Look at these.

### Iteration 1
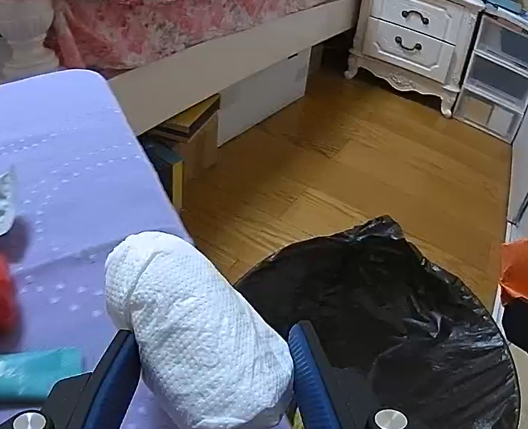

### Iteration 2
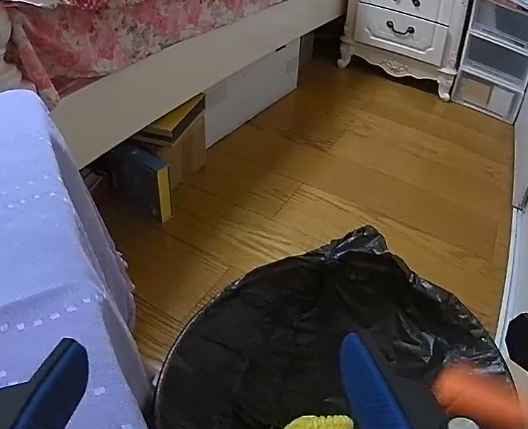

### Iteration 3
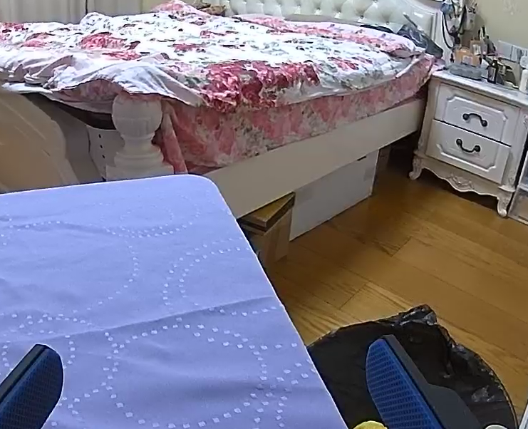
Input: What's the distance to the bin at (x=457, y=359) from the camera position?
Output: approx. 18.6 in
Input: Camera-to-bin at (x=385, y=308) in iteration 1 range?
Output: approx. 16.4 in
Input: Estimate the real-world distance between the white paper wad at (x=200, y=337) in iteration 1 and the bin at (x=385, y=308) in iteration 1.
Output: approx. 13.7 in
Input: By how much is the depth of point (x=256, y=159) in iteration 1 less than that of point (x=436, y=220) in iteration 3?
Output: 16.3 in
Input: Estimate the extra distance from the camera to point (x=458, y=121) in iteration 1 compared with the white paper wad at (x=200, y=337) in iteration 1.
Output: approx. 67.8 in
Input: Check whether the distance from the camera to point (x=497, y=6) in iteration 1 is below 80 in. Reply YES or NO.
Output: YES
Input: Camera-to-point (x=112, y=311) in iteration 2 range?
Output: approx. 7.3 in
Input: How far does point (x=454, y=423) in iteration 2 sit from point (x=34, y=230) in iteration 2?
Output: approx. 7.8 in
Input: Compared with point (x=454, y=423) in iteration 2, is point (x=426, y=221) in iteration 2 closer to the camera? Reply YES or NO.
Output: NO
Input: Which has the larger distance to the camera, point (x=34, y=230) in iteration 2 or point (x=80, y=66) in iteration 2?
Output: point (x=80, y=66) in iteration 2
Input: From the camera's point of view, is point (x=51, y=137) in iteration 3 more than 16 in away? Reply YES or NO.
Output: YES
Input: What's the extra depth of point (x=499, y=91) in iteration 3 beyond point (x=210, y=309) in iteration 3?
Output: approx. 54.3 in
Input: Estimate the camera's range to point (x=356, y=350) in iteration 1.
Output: approx. 16.0 in
